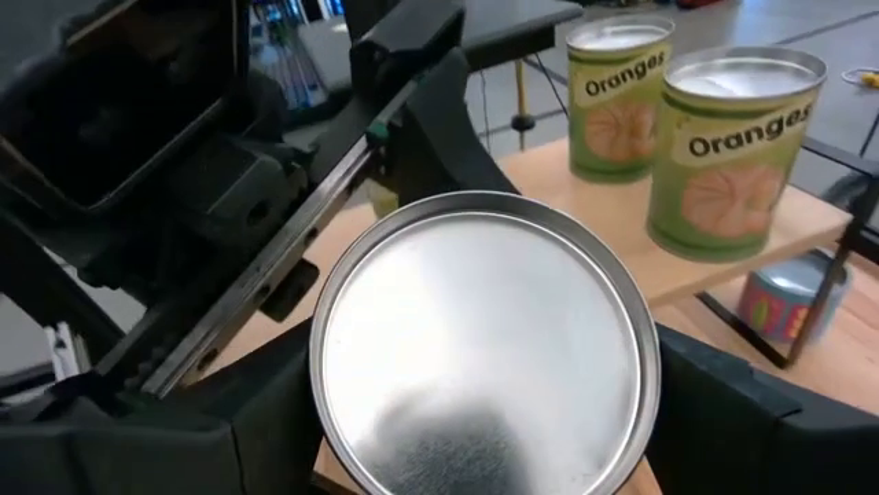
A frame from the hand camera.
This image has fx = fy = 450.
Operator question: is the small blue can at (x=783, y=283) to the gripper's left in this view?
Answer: No.
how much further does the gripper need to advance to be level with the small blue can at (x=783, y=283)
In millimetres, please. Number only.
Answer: 215
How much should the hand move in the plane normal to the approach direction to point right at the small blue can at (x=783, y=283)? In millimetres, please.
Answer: right: 257, then down: 87
